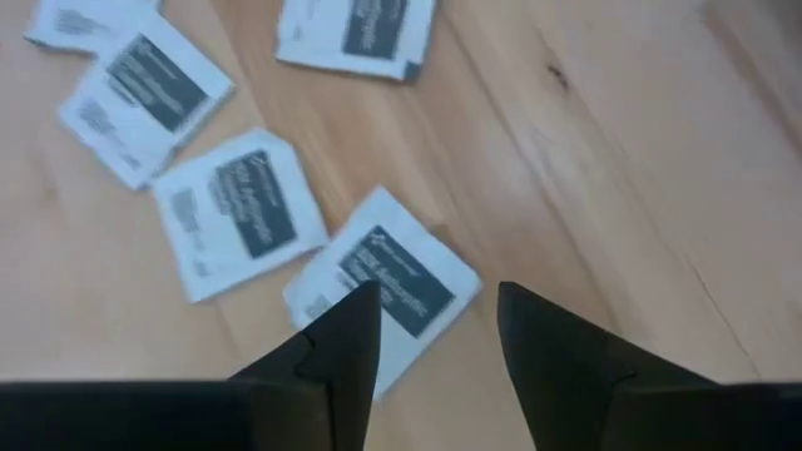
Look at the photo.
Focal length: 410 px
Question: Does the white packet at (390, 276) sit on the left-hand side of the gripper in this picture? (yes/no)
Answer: yes

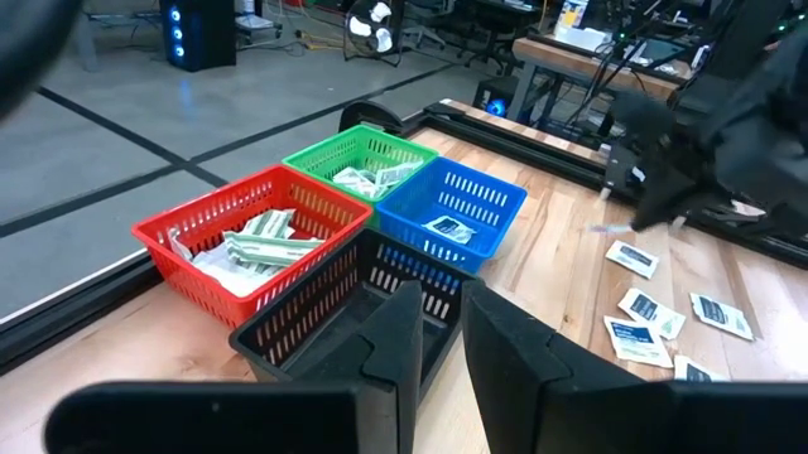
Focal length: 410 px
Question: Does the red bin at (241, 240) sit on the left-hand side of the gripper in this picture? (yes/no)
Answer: yes

